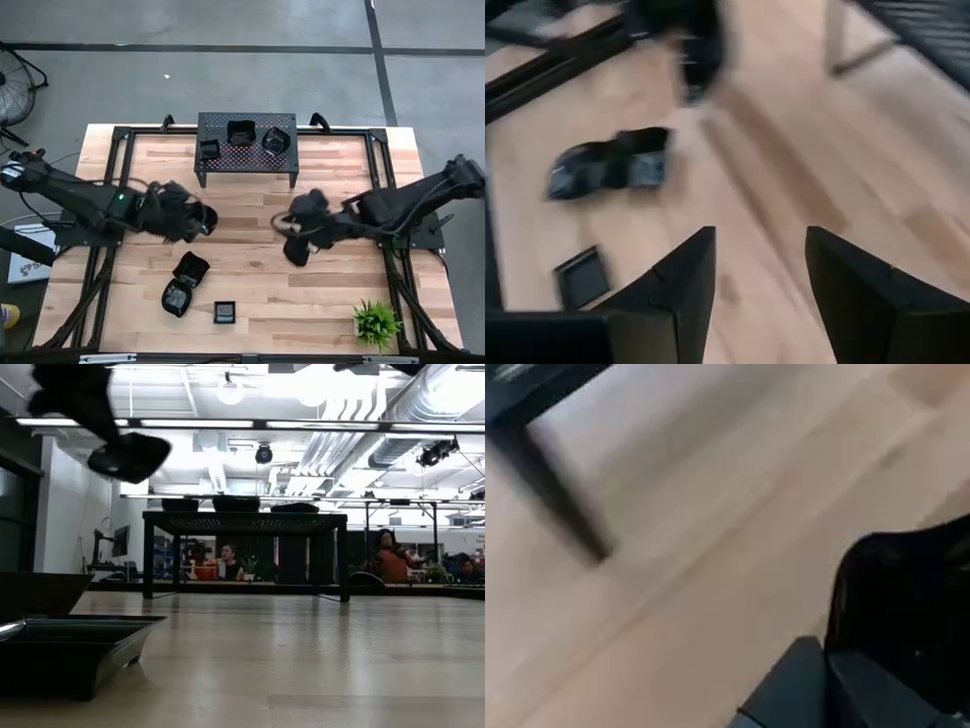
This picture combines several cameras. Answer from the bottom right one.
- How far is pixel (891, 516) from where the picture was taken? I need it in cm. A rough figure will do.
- 33 centimetres.
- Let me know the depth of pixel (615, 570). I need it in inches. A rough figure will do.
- 13 inches.
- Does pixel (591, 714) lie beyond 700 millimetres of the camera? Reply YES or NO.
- NO.
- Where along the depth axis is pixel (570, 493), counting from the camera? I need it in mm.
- 260 millimetres.
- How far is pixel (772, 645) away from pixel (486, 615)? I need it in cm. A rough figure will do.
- 15 centimetres.
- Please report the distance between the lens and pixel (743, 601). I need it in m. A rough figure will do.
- 0.31 metres.
